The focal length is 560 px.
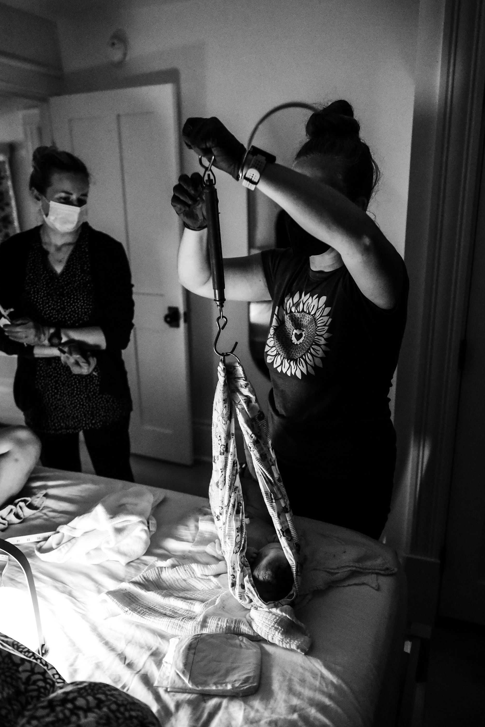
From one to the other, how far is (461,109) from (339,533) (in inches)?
48.4

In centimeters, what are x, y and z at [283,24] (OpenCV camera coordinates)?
(18, -148, 254)

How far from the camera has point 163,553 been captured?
4.36ft

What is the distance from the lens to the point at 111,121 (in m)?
2.93

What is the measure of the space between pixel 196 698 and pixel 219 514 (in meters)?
0.33

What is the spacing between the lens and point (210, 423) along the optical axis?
3311mm

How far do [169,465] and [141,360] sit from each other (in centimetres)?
63

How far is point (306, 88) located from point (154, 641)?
7.74ft

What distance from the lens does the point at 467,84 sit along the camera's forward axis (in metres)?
1.62

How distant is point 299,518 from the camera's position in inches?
52.9

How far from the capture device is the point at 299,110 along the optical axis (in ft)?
8.46

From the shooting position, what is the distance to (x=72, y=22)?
9.93 ft

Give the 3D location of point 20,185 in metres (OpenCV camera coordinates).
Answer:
(-1.47, -1.18, 3.79)

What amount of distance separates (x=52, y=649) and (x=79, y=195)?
149 cm

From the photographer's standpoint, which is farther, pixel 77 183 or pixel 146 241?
pixel 146 241

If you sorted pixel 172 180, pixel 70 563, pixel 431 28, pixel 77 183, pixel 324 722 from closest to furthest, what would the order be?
pixel 324 722, pixel 70 563, pixel 431 28, pixel 77 183, pixel 172 180

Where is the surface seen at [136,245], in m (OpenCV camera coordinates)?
(-0.58, -0.64, 3.09)

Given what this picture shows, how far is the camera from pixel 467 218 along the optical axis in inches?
66.2

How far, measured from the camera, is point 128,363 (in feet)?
10.7

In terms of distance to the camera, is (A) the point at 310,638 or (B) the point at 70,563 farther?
(B) the point at 70,563

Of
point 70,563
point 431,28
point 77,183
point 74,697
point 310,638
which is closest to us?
point 74,697

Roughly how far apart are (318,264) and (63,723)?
1.00m

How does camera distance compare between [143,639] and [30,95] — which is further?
[30,95]
